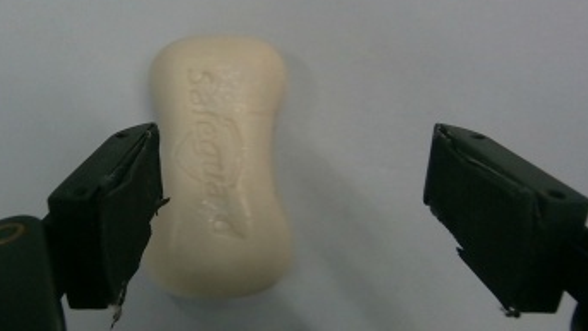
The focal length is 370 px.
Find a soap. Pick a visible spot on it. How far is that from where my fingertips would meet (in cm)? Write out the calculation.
Where the fingertips would meet: at (291, 146), depth: about 11.2 cm
Soap: at (218, 254), depth: about 11.6 cm
Ahead = object depth - fingertip depth = 11.6 - 11.2 = 0.4 cm
Right of the fingertips: about -2.2 cm
Down from the fingertips: about 3.4 cm
Distance = sqrt(ahead^2 + right^2 + down^2) = sqrt(0.4^2 + (-2.2)^2 + 3.4^2) = 4.1 cm
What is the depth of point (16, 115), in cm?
15.4
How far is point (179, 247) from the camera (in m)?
0.116
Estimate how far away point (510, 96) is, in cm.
16.1
